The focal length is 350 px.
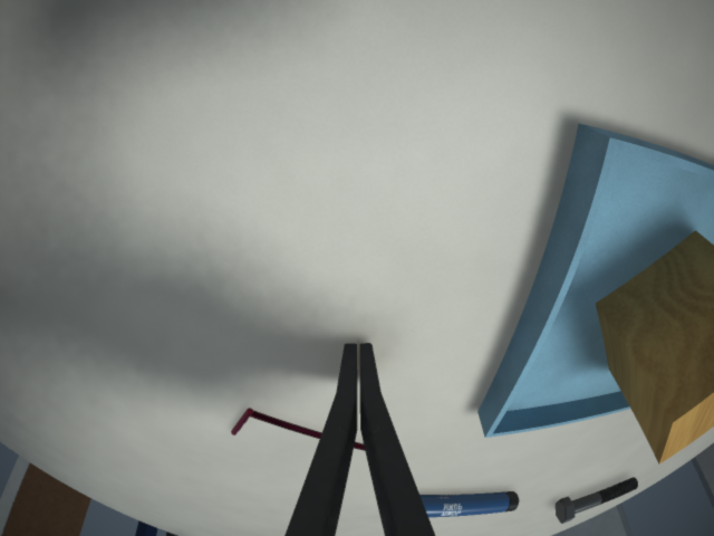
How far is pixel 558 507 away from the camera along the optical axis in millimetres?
258

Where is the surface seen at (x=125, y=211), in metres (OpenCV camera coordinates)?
(-0.066, -0.016, 0.085)

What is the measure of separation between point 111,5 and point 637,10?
132 millimetres

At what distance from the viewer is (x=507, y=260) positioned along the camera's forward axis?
9.7cm

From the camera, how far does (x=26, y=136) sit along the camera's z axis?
0.068 meters

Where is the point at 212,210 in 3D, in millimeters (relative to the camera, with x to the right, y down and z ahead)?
(-38, -15, 86)

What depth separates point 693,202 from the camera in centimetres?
8.2

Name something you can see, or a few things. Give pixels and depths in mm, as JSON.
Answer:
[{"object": "cube", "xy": [665, 345], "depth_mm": 76}, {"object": "tray", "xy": [610, 259], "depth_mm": 94}, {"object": "bolt", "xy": [602, 496], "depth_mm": 247}, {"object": "marker", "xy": [470, 504], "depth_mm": 197}, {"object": "hex key", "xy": [281, 424], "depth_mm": 139}]

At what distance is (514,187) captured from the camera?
0.277 feet

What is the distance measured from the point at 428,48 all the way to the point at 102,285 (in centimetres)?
12.0

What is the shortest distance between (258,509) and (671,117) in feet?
1.068

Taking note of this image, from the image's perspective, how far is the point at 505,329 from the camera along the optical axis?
11.3 cm

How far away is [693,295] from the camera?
0.077 meters

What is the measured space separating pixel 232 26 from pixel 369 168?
46 millimetres

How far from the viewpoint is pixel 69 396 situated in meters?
0.141
